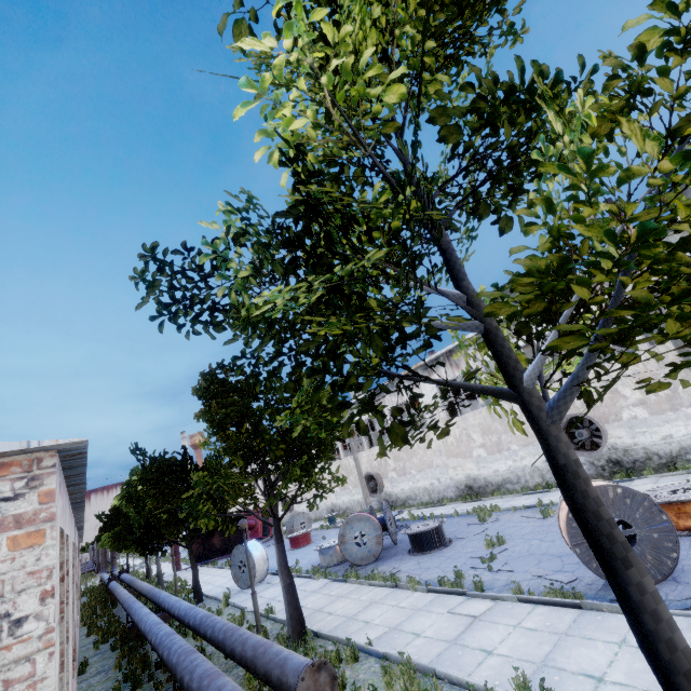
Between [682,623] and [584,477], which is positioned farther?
[682,623]

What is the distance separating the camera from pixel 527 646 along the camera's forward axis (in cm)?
662

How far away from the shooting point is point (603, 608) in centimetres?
698

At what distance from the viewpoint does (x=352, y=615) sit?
1043cm

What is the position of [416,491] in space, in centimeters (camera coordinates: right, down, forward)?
(561, 1160, 2739)

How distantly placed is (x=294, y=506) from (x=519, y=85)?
46.2 m

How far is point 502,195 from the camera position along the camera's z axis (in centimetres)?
499

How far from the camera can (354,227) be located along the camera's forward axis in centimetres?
396

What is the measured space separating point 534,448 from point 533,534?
8506 mm

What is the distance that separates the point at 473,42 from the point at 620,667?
9793 millimetres

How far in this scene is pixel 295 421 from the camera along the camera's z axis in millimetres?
4250

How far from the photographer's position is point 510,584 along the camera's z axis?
9375mm

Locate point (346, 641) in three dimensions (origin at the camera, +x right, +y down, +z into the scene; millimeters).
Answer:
(14, 7479, 8719)

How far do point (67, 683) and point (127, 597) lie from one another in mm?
14770

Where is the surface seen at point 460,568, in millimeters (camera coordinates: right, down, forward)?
(3877, 7517, 11648)

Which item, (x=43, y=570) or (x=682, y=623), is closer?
(x=43, y=570)

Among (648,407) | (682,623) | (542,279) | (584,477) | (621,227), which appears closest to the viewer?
(542,279)

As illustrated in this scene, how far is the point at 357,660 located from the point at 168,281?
356 inches

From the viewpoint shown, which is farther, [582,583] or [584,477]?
[582,583]

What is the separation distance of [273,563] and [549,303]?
23.9 m

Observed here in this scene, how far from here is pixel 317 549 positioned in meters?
17.4

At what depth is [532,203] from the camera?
4273 millimetres

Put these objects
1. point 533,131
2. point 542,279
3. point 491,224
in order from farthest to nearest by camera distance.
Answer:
point 491,224 > point 533,131 > point 542,279
